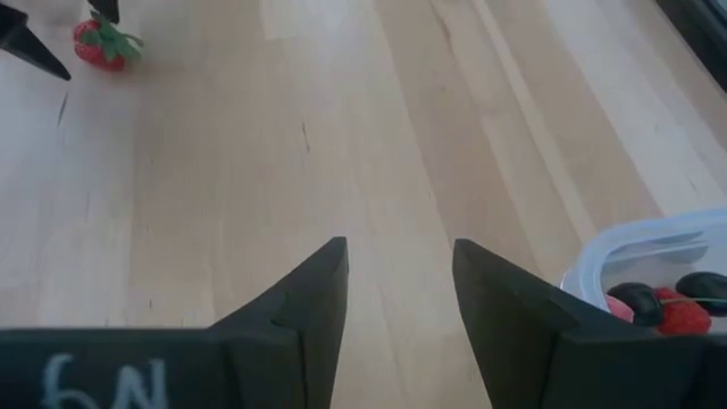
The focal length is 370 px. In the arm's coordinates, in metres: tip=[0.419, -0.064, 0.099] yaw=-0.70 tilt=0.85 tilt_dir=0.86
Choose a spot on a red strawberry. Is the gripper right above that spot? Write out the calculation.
Red strawberry: at (687, 322)
Going straight down, the gripper lands at: (378, 326)
Gap right in the picture ≈ 0.156 m
Gap up in the picture ≈ 0.001 m
Picture right, in the arm's axes = (cos(yaw), sin(yaw)) = (cos(-0.70), sin(-0.70)) = (0.765, -0.644)
Picture up, in the arm's axes = (-sin(yaw), cos(yaw)) = (0.644, 0.765)
Move = gap right * picture right + gap up * picture up = 0.156 * (0.765, -0.644) + 0.001 * (0.644, 0.765) = (0.120, -0.100) m
Target = tip + move = (0.419, -0.064) + (0.120, -0.100) = (0.539, -0.164) m
Distance to move = sqrt(0.120^2 + (-0.100)^2) = 0.156 m
Lined up (within 0.02 m)? 0.156 >= 0.02, so no
